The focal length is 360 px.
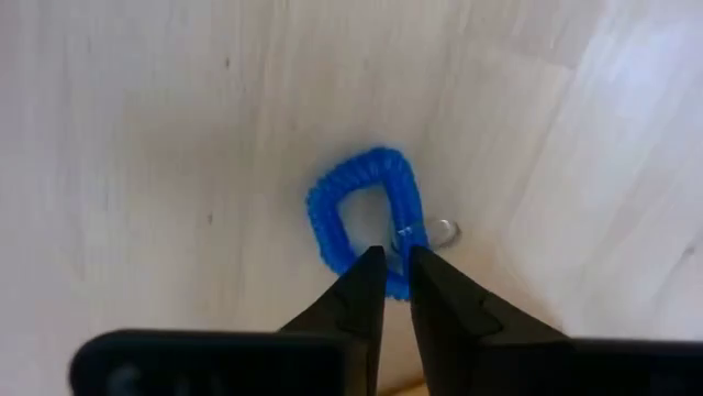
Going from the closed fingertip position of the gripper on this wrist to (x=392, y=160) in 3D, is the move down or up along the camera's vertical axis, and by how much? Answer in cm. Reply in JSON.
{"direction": "up", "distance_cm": 3.2}

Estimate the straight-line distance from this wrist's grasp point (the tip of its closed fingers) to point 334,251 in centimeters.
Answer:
1.7

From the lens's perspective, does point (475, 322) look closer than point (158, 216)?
Yes

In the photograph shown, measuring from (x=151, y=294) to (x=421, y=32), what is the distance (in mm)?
118

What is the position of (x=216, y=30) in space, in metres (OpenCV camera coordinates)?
(-0.035, -0.044, 0.090)

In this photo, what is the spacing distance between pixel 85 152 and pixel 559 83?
143 mm

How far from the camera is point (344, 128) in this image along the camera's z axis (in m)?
0.107

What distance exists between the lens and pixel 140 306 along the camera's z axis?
0.118 m

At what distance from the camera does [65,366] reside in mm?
122

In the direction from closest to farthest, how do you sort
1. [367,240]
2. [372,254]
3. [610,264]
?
1. [372,254]
2. [367,240]
3. [610,264]

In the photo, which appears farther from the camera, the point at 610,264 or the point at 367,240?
the point at 610,264

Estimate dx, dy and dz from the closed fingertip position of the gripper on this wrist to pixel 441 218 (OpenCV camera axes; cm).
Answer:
(2.1, -1.3, 1.7)

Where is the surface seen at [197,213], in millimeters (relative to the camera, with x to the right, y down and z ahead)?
(-48, 4, 109)

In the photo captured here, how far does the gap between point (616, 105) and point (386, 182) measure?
0.280 ft

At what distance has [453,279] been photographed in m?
0.081

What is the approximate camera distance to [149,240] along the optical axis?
0.109 m

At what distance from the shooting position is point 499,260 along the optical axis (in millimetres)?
139

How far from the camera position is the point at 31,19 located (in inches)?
3.25

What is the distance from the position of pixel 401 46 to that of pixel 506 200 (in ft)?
0.218

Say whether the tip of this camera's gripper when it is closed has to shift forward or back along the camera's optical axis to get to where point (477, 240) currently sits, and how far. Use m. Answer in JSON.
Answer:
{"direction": "forward", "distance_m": 0.024}

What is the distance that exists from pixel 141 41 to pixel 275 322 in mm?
98

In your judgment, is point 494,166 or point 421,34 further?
point 494,166

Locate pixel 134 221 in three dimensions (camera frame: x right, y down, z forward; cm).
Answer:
(-6.6, 0.6, 10.6)

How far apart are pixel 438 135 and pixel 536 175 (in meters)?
0.042

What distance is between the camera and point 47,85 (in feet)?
0.289

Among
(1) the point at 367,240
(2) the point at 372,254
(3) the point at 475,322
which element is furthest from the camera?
(1) the point at 367,240

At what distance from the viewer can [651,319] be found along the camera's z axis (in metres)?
0.175
